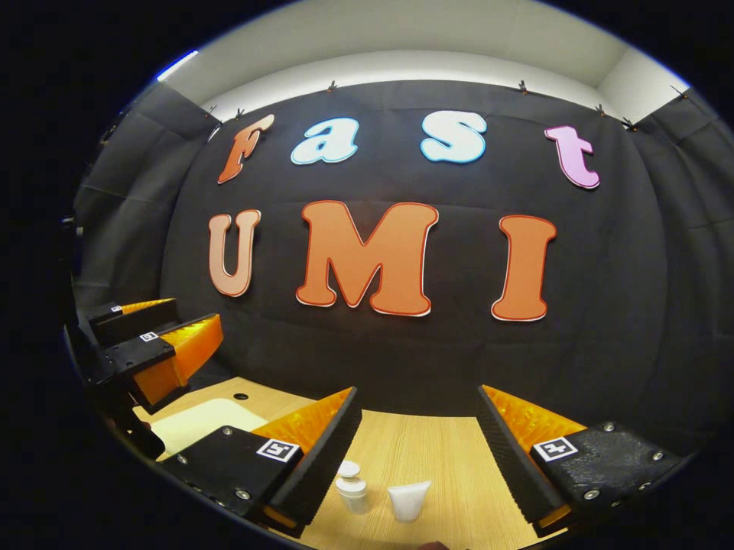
**Question:** Please tell me the depth of pixel column 484, row 148 as seen from the camera. Answer in cm.
**Answer:** Approximately 53.5 centimeters

**Question:** Quick one: how much further out is pixel column 301, row 366 than pixel column 545, row 273, in cm?
**Answer:** Approximately 18.0 centimeters

**Question:** Distance between pixel column 301, row 366 and pixel column 484, row 148 please
Answer in cm.
**Answer:** Approximately 87.5 centimeters

**Question:** In this picture, how far from the camera is pixel column 615, row 340, in cm?
**Answer:** Approximately 41.4 centimeters

